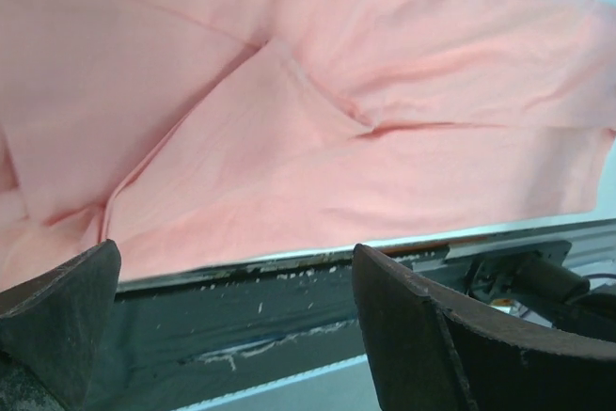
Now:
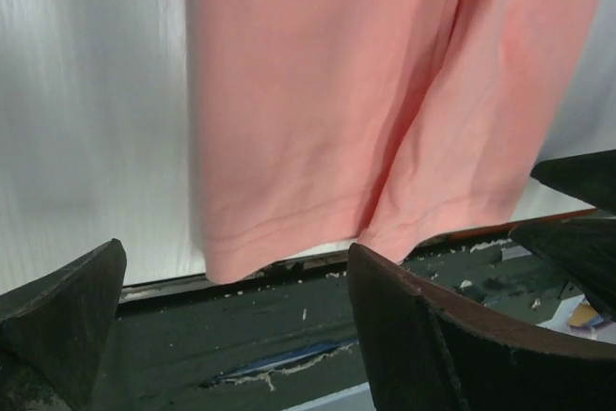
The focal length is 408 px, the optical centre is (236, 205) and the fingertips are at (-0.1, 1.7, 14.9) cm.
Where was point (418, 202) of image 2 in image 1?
[345, 234]
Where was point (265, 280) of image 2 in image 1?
[231, 278]
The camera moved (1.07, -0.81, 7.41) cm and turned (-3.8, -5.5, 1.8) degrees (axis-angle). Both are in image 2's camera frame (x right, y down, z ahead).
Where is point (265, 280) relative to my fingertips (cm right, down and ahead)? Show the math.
Same point in image 1: (231, 278)
Lens distortion: small
With the camera's turn undone = (231, 278) rotated by (3.8, 5.5, -1.8) degrees = (272, 250)
Shift in y = 250 - 280 = -30 px
Pixels from centre = 250 - 205 = 45 px
Depth = (focal length * move down - pixels from centre * move ahead) / shift = (408 * (-0.81) - 45 * 7.41) / (-30) = (-330.48 - 333.45) / (-30) = -663.93 / (-30) = 22.1 cm
Right of the camera = (x - centre x) * depth / focal length = (265 - 236) * 22.1 / 408 = 1.6 cm
Down from the camera = (y - centre y) * depth / focal length = (280 - 205) * 22.1 / 408 = 4.1 cm
From the fingertips = (right, down, depth) - fingertips = (1.6, 4.1, 22.1) - (-0.1, 1.7, 14.9) = (1.7, 2.4, 7.2) cm
Between the fingers? no
